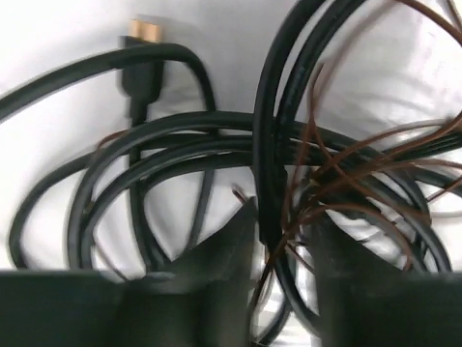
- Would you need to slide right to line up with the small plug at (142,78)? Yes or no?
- No
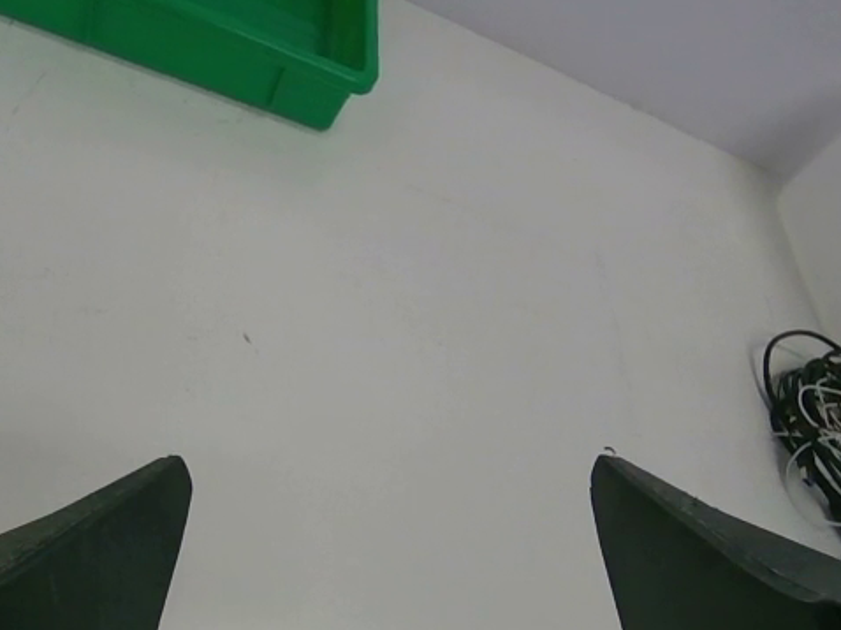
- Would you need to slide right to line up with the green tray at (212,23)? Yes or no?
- No
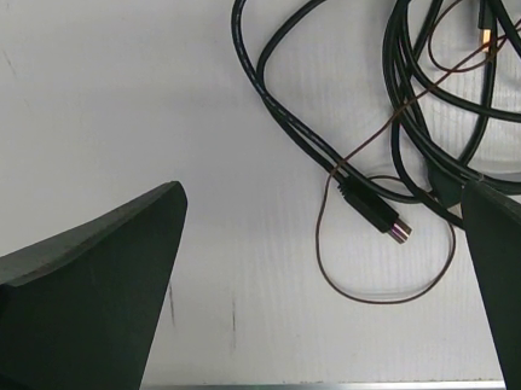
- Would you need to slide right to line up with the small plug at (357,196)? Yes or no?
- Yes
